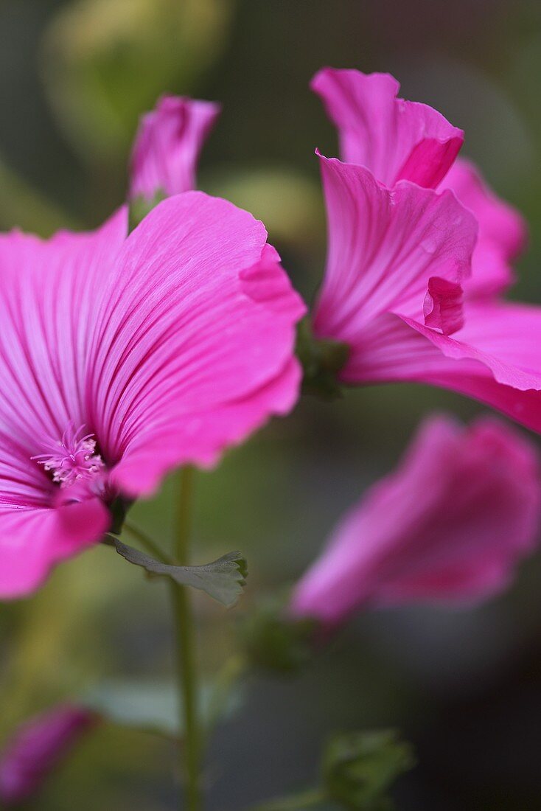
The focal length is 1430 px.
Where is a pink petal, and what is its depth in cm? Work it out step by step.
Location: (191, 340)
Edge pixels: (147, 492), (229, 204)
Size in the image = √((229 - 147)² + (492 - 204)²) = 299 px
True size ≈ 4.1 cm
Depth = focal length × true size / size in the image = 1430 × 4.1 / 299 = 19.6 cm
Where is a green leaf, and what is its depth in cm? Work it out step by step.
Location: (197, 576)
Edge pixels: (114, 548), (244, 585)
Size in the image = √((244 - 114)² + (585 - 548)²) = 135 px
True size ≈ 1.9 cm
Depth = focal length × true size / size in the image = 1430 × 1.9 / 135 = 20.1 cm
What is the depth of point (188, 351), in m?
0.20
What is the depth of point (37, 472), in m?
0.22
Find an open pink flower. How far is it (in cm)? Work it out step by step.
Location: (420, 161)
Edge pixels: (326, 67), (516, 257)
Size in the image = √((516 - 326)² + (257 - 67)²) = 269 px
True size ≈ 4.3 cm
Depth = focal length × true size / size in the image = 1430 × 4.3 / 269 = 22.9 cm
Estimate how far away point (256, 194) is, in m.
0.36
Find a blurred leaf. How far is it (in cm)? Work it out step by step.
Location: (153, 705)
Edge pixels: (79, 700), (239, 706)
Size in the image = √((239 - 79)² + (706 - 700)²) = 160 px
True size ≈ 3.1 cm
Depth = focal length × true size / size in the image = 1430 × 3.1 / 160 = 27.7 cm
